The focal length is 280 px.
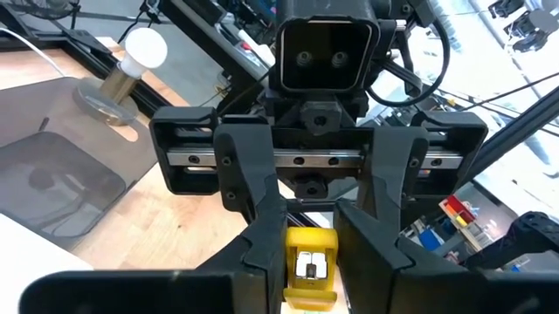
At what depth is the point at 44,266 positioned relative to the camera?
188mm

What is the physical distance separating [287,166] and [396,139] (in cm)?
6.3

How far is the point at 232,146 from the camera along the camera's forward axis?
0.482 feet

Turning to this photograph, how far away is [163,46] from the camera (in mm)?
425

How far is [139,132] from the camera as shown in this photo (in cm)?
45.8

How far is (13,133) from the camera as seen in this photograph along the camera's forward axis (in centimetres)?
29.5

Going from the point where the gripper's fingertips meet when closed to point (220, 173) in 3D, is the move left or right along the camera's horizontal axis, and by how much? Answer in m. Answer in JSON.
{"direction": "left", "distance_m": 0.044}

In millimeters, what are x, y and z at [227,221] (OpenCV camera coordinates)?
(-92, 106, 482)

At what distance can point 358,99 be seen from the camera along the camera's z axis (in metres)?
0.166

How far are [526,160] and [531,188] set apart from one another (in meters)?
0.381

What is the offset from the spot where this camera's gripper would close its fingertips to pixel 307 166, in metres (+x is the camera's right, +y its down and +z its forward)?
(0.006, -0.015, 0.062)

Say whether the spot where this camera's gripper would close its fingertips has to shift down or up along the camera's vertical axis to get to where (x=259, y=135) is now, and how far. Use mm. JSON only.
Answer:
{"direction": "up", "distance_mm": 32}

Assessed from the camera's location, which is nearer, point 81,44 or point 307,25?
point 307,25

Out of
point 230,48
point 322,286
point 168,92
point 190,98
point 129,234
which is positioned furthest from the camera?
point 190,98

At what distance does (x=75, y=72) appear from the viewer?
0.457 metres

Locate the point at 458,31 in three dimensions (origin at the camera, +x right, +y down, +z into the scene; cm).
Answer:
(228.5, -165.2, 360.7)

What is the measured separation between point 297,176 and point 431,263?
0.407 feet

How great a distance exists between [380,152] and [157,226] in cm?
32.3

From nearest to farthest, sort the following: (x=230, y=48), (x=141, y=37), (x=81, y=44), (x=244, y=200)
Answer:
(x=244, y=200), (x=141, y=37), (x=81, y=44), (x=230, y=48)

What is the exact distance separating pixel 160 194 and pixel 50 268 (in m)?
0.226

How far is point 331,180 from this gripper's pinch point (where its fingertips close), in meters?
0.076

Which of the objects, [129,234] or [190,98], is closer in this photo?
[129,234]

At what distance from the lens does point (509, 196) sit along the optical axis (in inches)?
136.28

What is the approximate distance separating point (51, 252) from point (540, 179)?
4.503m

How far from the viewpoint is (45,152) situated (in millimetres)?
324

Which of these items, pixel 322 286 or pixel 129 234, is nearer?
pixel 322 286

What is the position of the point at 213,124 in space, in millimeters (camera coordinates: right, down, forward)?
(-38, -20, 157)
